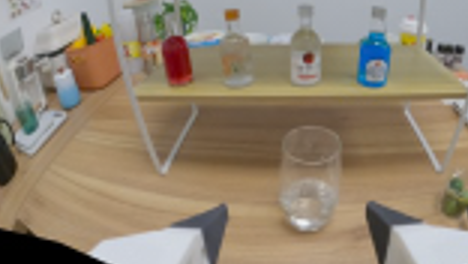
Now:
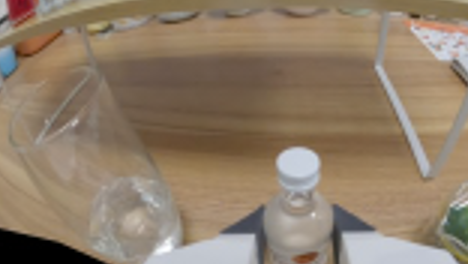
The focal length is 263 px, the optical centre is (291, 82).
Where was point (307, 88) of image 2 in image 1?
[366, 127]
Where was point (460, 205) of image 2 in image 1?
[455, 178]
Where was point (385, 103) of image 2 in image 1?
[412, 134]
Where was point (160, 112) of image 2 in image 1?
[278, 146]
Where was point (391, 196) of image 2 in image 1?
[421, 182]
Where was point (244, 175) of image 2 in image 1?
[346, 177]
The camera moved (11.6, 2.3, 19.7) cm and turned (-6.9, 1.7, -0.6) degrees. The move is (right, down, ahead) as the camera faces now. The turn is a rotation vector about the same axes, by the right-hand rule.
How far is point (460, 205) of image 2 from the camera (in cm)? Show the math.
Match in image 1: (455, 178)
Lens distortion: too large to triangulate
Estimated depth ≈ 12.7 cm
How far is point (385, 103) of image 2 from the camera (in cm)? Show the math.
Match in image 1: (412, 134)
Lens distortion: too large to triangulate
Estimated depth ≈ 29.8 cm
